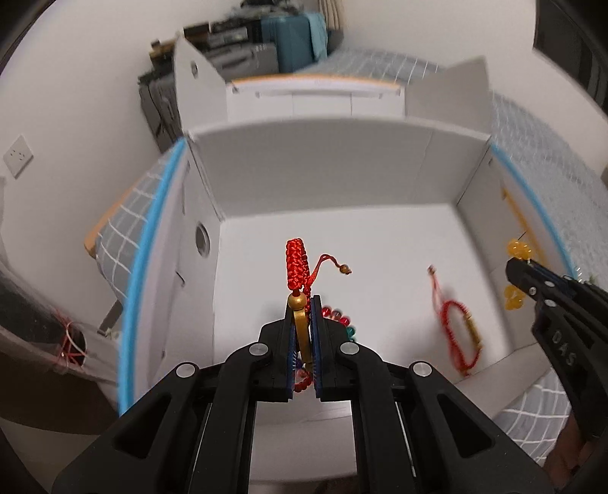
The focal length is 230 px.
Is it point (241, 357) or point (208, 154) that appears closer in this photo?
point (241, 357)

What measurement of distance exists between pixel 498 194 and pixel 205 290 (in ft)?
1.09

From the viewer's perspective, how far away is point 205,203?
22.1cm

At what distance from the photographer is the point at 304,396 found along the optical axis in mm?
171

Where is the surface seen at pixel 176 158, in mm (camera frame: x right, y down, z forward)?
(-99, -71, 154)

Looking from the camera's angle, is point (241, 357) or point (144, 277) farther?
point (144, 277)

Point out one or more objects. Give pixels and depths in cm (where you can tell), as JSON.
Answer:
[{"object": "red braided cord bracelet", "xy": [295, 260]}, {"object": "gold tube", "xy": [472, 329], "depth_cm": 19.0}, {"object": "open white box", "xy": [326, 167], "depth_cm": 22.2}]

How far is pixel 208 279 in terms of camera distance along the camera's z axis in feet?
0.69

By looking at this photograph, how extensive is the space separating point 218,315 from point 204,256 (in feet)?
0.19

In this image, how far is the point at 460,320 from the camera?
0.20 metres

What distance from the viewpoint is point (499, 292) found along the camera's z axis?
8.07 inches

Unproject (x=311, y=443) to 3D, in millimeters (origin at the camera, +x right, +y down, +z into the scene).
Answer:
(7, 163, 147)

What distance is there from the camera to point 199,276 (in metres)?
0.19

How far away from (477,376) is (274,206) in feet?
0.97

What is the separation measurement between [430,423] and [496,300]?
10.32 inches

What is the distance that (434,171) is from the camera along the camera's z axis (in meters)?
0.23

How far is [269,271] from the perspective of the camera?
0.23 meters

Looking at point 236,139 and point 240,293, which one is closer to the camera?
point 236,139
